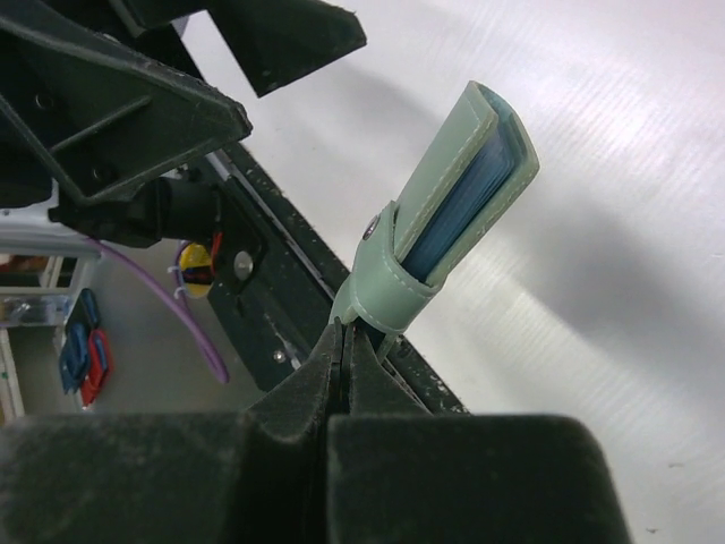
The surface at <525, 397> lies at roughly 262 millimeters from the camera.
The estimated depth of the surface at <296, 144> from the camera is 405 millimeters.
The distance from the camera to the surface at <525, 410> is 262 millimeters.
The 3D distance between the surface at <525, 397> and the surface at <452, 54> comes to 228 millimeters.
From the lens, the surface at <261, 383> is about 425 millimeters away.
